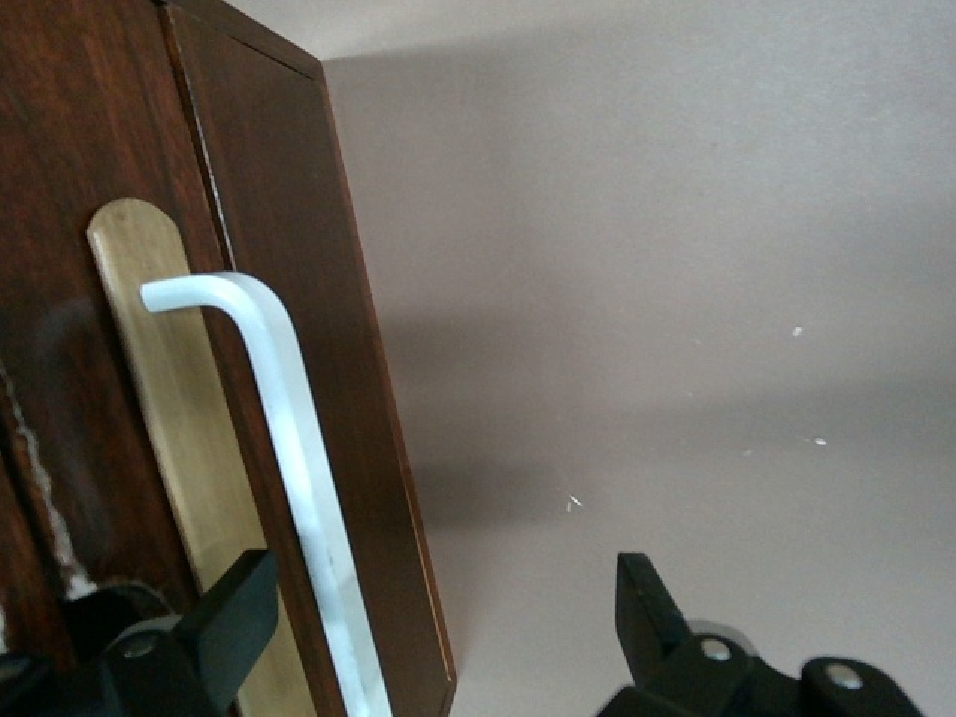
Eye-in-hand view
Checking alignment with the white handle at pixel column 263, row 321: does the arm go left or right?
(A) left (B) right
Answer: A
